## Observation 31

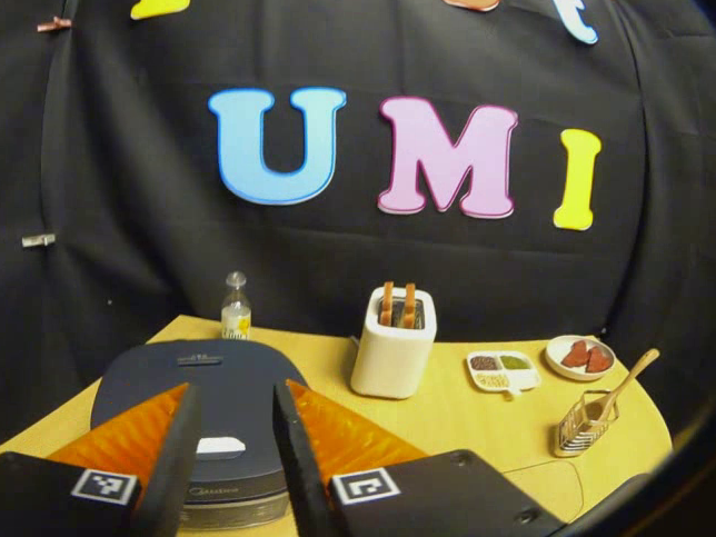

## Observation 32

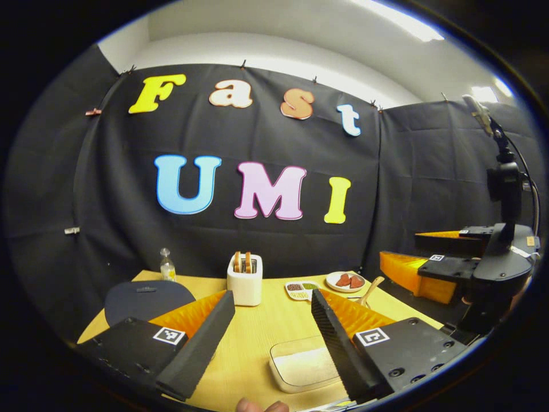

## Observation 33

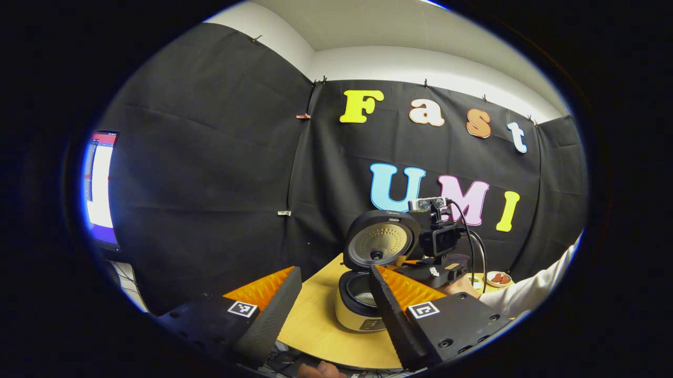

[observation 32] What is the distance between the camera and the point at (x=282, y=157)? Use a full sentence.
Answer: Looking through the camera, the point at (x=282, y=157) is about 91.1 cm away.
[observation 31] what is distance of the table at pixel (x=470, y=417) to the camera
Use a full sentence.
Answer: The table at pixel (x=470, y=417) is at a depth of 58.7 cm.
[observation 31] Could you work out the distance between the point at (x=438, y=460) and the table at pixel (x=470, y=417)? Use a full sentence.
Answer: The vector from the point at (x=438, y=460) to the table at pixel (x=470, y=417) has a length of 59.7 cm.
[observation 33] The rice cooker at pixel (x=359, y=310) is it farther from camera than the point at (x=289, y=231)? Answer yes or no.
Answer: No
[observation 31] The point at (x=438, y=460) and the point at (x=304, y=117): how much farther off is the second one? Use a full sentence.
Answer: The additional distance from the camera to the point at (x=304, y=117), beyond the point at (x=438, y=460), is 67.5 cm.
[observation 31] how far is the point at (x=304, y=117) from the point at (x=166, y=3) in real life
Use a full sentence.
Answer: distance from the point at (x=166, y=3) to the point at (x=304, y=117) is roughly 55.4 cm
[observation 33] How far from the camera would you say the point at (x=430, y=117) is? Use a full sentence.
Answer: From the lens, the point at (x=430, y=117) is about 86.7 cm away.
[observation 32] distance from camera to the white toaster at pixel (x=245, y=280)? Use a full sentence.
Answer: Looking through the camera, the white toaster at pixel (x=245, y=280) is about 56.9 cm away.
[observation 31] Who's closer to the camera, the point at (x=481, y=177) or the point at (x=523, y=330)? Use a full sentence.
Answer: Of the point at (x=481, y=177) and the point at (x=523, y=330), the shallower in depth is the point at (x=481, y=177).
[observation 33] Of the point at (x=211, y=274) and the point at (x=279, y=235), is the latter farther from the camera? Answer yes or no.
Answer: Yes
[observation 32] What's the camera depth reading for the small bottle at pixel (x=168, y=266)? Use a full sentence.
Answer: The small bottle at pixel (x=168, y=266) has a depth from the camera of 64.6 cm.
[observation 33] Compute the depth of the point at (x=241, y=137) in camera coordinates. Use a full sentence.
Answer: In camera coordinates, the point at (x=241, y=137) has a depth of 67.9 cm.
